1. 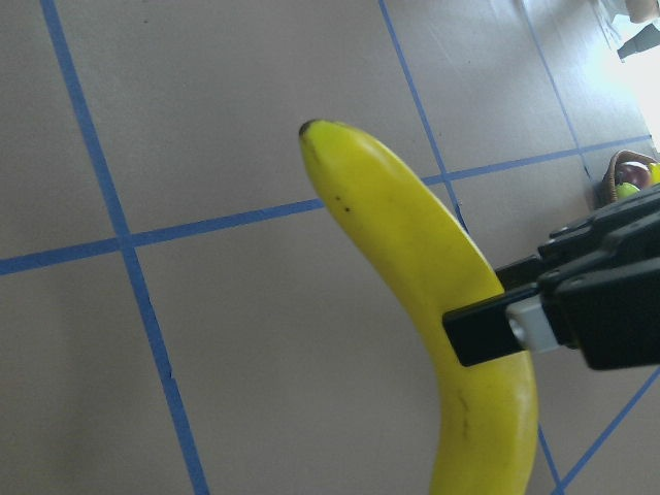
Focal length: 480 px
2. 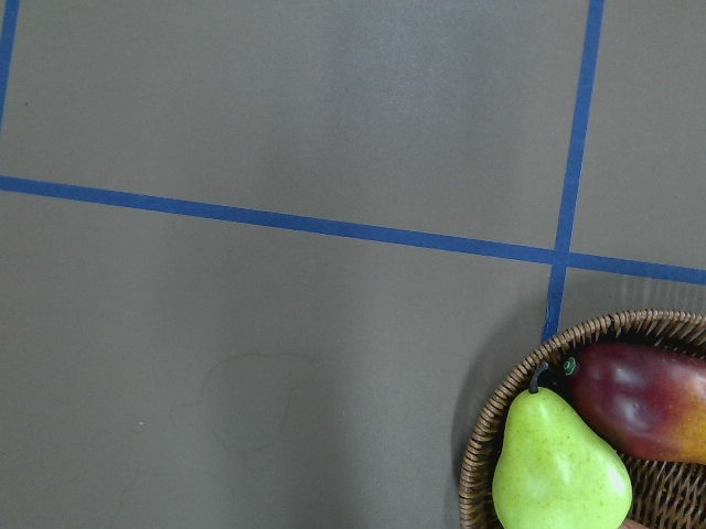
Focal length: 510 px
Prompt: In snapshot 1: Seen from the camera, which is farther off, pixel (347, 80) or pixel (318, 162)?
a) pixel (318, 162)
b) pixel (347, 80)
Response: b

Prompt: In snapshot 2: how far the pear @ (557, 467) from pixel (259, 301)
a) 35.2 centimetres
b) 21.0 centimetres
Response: b

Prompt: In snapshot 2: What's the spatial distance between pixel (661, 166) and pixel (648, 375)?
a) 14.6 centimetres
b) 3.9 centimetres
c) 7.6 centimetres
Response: a

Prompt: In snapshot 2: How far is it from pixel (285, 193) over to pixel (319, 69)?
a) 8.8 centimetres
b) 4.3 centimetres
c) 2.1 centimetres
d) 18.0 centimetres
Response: a

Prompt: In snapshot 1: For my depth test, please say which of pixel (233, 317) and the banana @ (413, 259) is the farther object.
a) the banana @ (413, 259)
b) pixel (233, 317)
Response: b

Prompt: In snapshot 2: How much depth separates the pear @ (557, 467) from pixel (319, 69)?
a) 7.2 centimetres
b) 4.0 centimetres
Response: a

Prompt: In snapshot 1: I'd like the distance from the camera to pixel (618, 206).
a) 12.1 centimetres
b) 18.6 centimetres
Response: b

